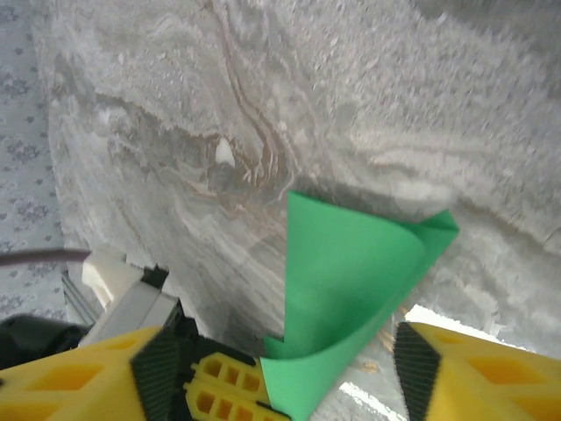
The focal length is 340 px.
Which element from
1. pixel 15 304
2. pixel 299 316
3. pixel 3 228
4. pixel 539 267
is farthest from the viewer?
pixel 15 304

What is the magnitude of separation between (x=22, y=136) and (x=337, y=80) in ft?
2.236

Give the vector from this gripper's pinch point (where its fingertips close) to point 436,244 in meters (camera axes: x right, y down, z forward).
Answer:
(0.059, -0.022, 0.040)

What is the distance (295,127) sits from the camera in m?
0.178

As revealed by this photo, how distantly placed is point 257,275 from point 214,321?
0.261ft

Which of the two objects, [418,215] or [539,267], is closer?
[539,267]

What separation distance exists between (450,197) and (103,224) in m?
0.435

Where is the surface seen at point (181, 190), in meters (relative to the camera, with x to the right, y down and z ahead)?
(-0.081, -0.016, 0.277)

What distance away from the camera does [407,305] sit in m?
0.148

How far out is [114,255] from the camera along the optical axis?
7.14 inches

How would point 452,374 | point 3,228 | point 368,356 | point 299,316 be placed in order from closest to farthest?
point 452,374 < point 368,356 < point 299,316 < point 3,228

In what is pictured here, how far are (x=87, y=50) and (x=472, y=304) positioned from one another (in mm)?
441

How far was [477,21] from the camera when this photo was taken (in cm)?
11.2

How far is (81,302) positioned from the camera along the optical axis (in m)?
0.627

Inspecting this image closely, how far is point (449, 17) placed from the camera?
118 mm

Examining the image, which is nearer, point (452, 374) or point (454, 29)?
point (452, 374)

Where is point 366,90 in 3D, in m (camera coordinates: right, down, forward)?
(0.036, -0.051, 0.145)

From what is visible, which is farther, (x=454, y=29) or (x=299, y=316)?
(x=299, y=316)

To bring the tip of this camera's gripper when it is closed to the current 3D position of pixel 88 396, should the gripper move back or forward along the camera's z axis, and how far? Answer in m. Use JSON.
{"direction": "back", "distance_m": 0.035}

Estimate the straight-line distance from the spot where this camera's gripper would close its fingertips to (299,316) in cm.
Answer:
10.5

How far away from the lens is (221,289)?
0.258 metres

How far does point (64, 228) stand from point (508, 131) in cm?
69.5

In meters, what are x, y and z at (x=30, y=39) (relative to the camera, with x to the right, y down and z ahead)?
(-0.439, -0.299, 0.592)

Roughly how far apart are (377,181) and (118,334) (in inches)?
5.15

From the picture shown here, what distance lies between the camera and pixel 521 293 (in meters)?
0.116

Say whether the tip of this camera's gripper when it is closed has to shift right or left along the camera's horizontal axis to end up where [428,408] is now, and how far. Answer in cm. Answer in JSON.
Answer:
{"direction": "right", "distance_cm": 3.1}

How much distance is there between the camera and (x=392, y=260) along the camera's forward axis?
144 millimetres
